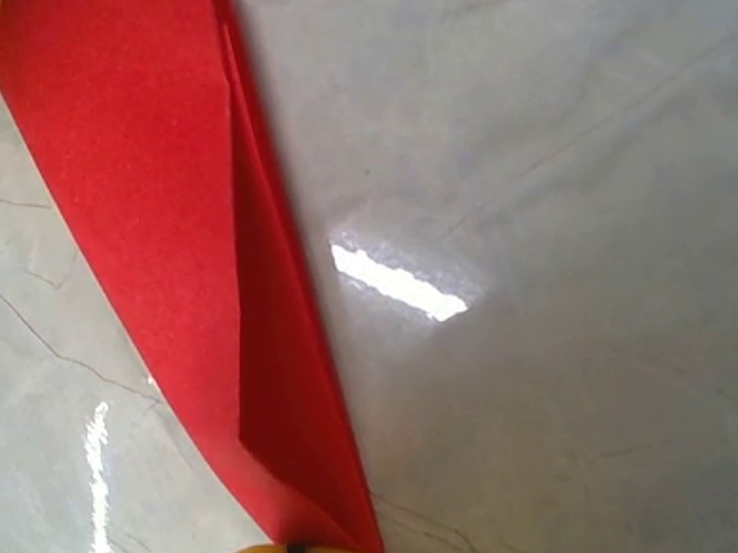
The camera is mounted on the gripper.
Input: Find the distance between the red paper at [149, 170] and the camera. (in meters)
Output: 0.081
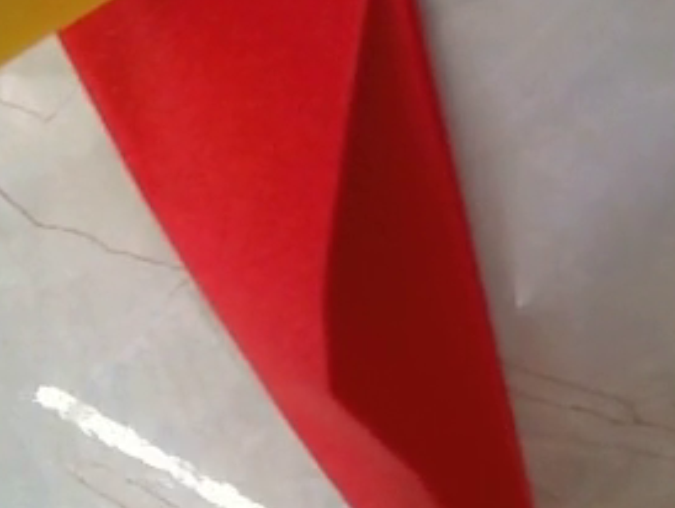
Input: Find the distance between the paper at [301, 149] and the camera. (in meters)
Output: 0.084
